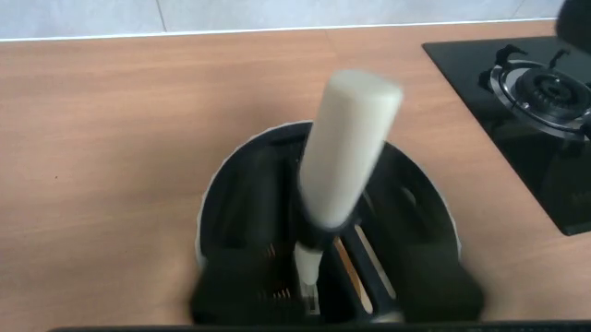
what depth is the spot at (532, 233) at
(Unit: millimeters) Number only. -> 410
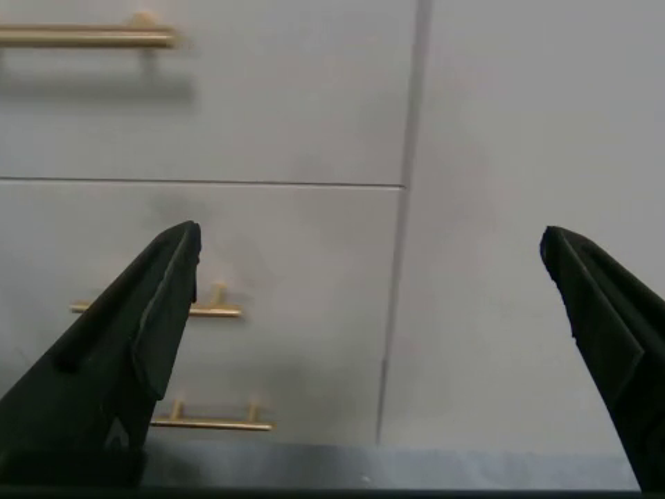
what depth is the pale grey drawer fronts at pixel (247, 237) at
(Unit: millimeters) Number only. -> 366
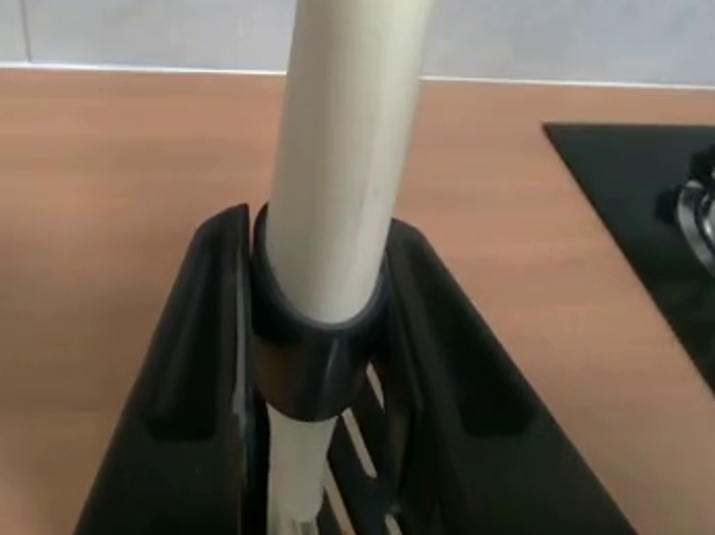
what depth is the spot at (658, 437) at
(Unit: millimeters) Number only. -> 508
